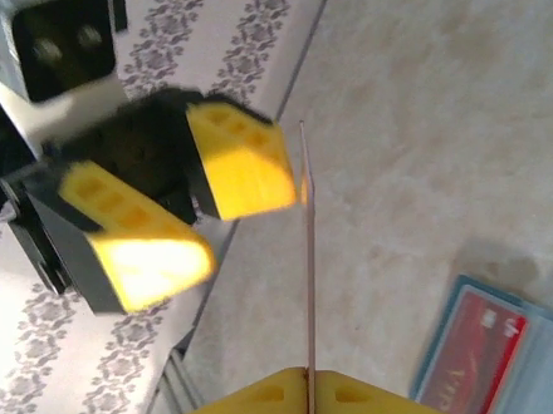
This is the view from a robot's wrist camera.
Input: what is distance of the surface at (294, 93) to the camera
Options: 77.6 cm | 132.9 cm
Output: 77.6 cm
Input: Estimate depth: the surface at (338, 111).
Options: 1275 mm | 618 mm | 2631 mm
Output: 618 mm
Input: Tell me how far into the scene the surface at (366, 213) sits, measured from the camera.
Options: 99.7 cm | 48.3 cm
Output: 48.3 cm
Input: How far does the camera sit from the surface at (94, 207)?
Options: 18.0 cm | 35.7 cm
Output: 18.0 cm
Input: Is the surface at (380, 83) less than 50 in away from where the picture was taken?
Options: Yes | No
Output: Yes
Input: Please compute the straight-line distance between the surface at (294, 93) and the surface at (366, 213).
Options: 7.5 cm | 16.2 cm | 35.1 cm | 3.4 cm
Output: 35.1 cm
